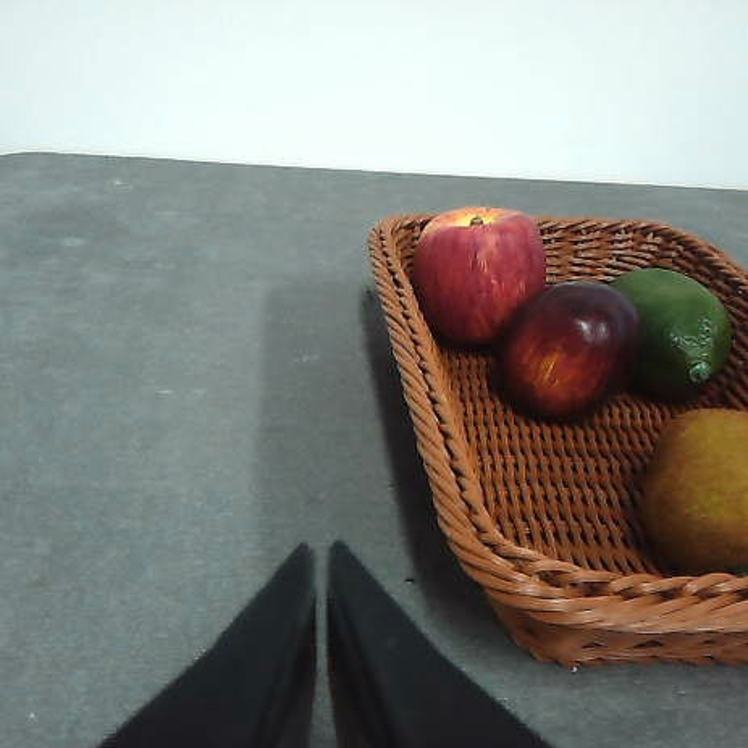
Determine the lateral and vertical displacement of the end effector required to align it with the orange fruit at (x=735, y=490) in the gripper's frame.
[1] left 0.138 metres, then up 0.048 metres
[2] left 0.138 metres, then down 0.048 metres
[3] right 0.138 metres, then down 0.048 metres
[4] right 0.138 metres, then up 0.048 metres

[3]

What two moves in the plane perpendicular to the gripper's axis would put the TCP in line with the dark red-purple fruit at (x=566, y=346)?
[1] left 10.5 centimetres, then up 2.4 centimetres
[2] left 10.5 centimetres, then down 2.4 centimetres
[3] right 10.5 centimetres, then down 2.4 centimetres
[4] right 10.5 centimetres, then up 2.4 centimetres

[3]

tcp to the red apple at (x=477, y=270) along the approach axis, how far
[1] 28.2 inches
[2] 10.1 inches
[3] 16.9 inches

[2]

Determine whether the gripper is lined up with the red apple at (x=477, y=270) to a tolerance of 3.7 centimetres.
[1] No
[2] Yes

[1]

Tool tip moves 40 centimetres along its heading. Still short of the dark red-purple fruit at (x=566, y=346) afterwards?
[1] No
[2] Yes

[1]

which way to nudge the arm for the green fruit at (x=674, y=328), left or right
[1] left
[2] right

[2]

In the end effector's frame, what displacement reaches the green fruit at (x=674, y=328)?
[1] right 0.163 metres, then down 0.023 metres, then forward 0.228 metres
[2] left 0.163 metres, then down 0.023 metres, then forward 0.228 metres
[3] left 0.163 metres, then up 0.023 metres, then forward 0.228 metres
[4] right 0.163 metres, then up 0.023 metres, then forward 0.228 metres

[1]

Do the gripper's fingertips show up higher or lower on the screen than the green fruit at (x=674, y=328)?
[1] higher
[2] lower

[2]

